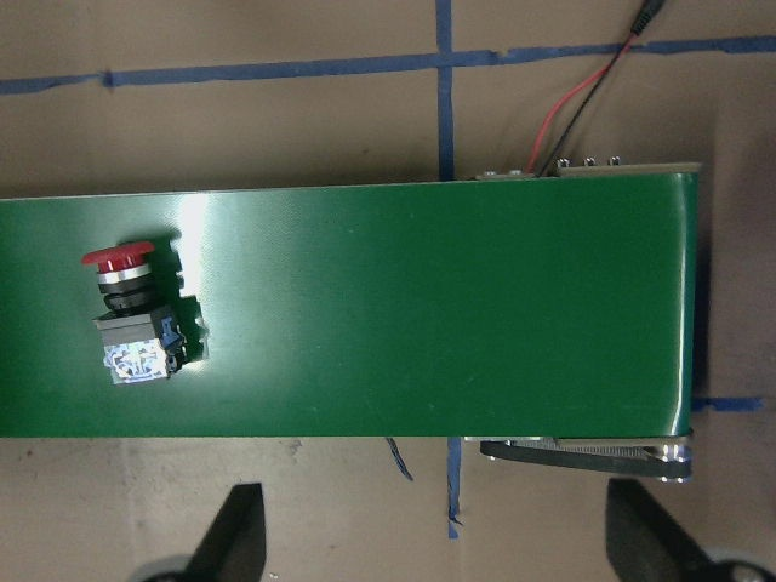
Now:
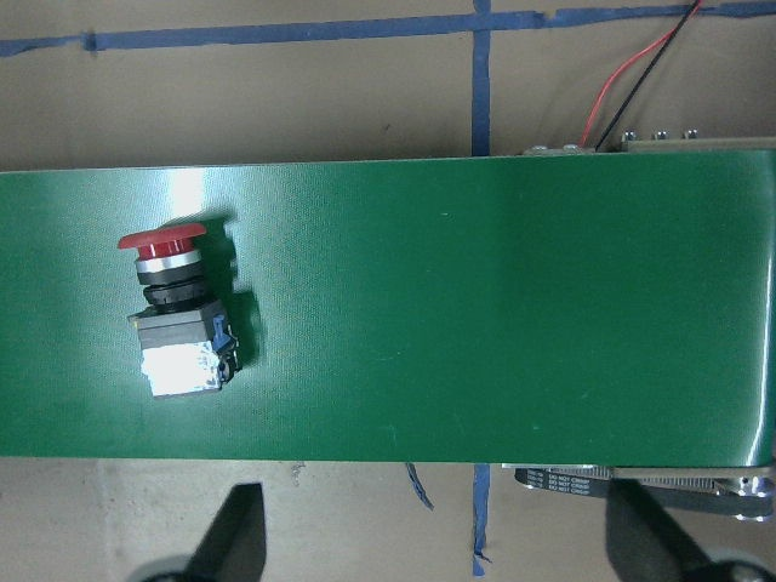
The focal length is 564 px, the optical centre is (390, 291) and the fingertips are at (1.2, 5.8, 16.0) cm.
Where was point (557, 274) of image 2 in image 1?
[501, 279]
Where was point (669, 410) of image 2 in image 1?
[602, 390]
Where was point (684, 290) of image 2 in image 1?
[609, 290]
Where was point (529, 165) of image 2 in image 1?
[477, 188]
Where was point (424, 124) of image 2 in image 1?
[398, 148]
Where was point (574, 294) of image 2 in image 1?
[515, 294]
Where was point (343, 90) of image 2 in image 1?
[327, 119]
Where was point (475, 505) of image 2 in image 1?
[449, 476]
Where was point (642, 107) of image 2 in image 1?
[582, 132]
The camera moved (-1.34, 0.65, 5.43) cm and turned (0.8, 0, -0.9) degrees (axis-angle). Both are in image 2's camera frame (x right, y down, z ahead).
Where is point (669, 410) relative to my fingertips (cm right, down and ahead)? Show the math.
In image 1: (602, 390)
Lens distortion: small
Without the rotation = (602, 390) rotated by (-0.8, 0, 0.9) degrees = (601, 401)
Parallax in x = 601 − 669 = -68 px
Pixels from centre = 601 − 390 = 211 px
Depth = (focal length × move right − pixels from centre × move ahead) ÷ parallax = (564 × (-1.34) − 211 × 5.43) ÷ (-68) = (-755.76 − 1145.73) ÷ (-68) = -1901.49 ÷ (-68) = 28.0 cm
Right of the camera = (x − centre x) × depth ÷ focal length = (669 − 390) × 28.0 ÷ 564 = 13.9 cm
Down from the camera = (y − centre y) × depth ÷ focal length = (410 − 291) × 28.0 ÷ 564 = 5.9 cm
From the fingertips = (right, down, depth) − fingertips = (13.9, 5.9, 28.0) − (1.2, 5.8, 16.0) = (12.7, 0.1, 12.0) cm
Between the fingers? no
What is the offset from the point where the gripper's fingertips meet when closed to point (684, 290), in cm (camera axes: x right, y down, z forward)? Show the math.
In image 1: (609, 290)
Lens distortion: small
Without the rotation = (609, 290) rotated by (-0.8, 0, 0.9) degrees = (609, 301)
Parallax in x = 609 − 684 = -75 px
Pixels from centre = 609 − 390 = 219 px
Depth = (focal length × move right − pixels from centre × move ahead) ÷ parallax = (564 × (-1.34) − 219 × 5.43) ÷ (-75) = (-755.76 − 1189.17) ÷ (-75) = -1944.93 ÷ (-75) = 25.9 cm
Right of the camera = (x − centre x) × depth ÷ focal length = (684 − 390) × 25.9 ÷ 564 = 13.5 cm
Down from the camera = (y − centre y) × depth ÷ focal length = (290 − 291) × 25.9 ÷ 564 = 0.0 cm
From the fingertips = (right, down, depth) − fingertips = (13.5, 0.0, 25.9) − (1.2, 5.8, 16.0) = (12.3, -5.8, 9.9) cm
Between the fingers? no
